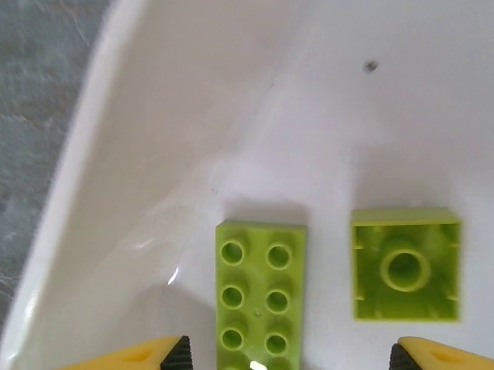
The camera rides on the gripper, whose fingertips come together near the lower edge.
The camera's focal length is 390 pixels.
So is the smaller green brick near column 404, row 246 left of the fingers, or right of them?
right
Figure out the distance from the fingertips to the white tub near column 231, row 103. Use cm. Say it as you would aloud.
nine centimetres
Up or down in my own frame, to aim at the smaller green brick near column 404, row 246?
up
